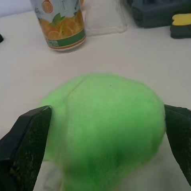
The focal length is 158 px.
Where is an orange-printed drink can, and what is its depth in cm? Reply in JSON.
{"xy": [59, 22], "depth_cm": 22.2}
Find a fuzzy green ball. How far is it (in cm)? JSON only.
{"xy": [103, 123], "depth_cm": 8.2}
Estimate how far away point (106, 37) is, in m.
0.277
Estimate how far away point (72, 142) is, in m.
0.082
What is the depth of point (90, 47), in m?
0.259
